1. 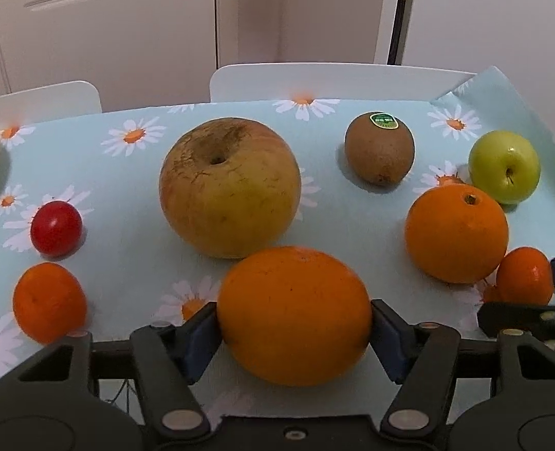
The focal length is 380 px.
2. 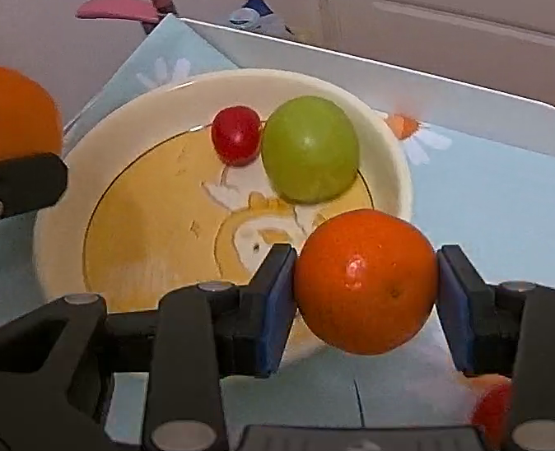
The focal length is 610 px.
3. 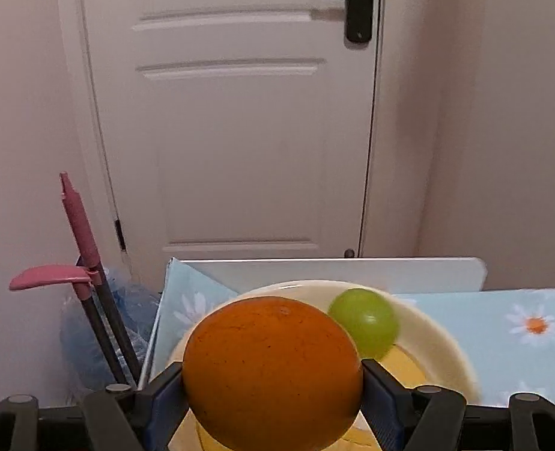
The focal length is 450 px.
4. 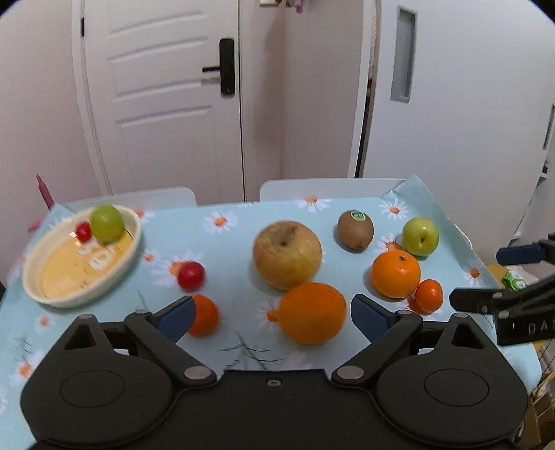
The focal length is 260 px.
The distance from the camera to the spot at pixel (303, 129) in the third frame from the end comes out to 30.4 cm.
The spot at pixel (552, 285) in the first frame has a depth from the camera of 16.3 cm.
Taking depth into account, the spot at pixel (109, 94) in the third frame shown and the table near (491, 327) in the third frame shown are 110.5 cm apart.
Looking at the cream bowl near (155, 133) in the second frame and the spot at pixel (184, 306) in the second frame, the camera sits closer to the spot at pixel (184, 306) in the second frame.
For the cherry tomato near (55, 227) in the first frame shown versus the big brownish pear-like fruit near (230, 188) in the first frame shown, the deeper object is the cherry tomato.
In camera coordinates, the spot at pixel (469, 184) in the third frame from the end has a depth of 32.9 cm.
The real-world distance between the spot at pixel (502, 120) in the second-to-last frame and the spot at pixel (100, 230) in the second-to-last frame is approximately 116.5 cm.
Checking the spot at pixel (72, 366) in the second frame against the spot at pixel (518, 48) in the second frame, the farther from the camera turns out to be the spot at pixel (518, 48) in the second frame.
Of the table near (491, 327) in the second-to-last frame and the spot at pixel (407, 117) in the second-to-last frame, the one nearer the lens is the table near (491, 327) in the second-to-last frame.
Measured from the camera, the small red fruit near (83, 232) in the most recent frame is 31.4 cm away.
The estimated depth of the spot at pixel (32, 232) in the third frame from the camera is 92.0 cm.
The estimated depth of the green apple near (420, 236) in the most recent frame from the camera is 29.5 cm.
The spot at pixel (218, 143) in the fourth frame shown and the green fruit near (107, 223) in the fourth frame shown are 97.7 cm apart.
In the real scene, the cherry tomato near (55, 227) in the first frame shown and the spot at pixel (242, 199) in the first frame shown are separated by 11.2 cm, point to point.
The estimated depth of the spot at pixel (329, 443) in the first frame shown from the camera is 5.6 cm.
